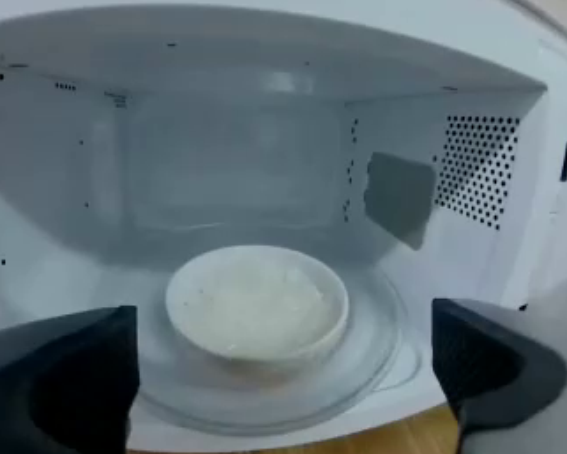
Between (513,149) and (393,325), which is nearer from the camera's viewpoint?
(513,149)

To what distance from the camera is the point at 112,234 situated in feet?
0.911

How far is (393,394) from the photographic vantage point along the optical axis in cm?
14.9

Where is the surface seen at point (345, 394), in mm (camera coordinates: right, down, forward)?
(35, 99, 145)

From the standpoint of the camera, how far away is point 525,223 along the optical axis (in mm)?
115

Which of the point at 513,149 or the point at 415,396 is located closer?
the point at 513,149

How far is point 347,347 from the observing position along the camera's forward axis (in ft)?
0.584

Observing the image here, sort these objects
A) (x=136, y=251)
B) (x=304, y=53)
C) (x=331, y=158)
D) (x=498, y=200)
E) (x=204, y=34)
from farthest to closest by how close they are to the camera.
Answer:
(x=331, y=158) > (x=136, y=251) > (x=498, y=200) > (x=304, y=53) > (x=204, y=34)

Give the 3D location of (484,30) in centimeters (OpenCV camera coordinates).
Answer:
(7.6, -7.0, 6.7)

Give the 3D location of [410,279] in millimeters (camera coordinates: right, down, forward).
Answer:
(110, 49, 221)

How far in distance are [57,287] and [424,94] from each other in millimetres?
332

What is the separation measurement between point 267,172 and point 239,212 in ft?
0.218

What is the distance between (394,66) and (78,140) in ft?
0.879

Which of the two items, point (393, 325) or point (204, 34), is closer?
point (204, 34)

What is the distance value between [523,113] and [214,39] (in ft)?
0.517

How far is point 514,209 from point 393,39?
0.389 feet

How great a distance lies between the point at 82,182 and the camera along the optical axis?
9.01 inches

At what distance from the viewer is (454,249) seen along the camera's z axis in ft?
0.557

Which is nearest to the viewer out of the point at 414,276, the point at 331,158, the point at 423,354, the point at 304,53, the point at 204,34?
the point at 204,34

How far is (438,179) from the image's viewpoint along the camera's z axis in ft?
0.594

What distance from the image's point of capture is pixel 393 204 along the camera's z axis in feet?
0.805

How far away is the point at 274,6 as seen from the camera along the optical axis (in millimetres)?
56

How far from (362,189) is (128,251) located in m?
0.275
